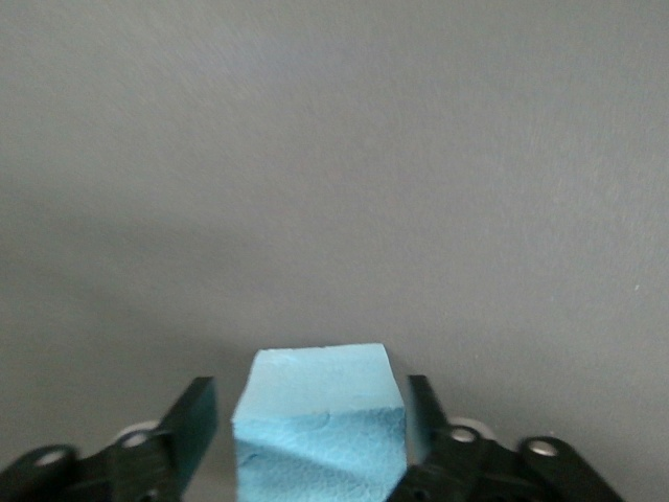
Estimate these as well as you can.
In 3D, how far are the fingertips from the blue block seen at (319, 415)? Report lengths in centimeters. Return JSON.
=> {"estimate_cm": 2.8}
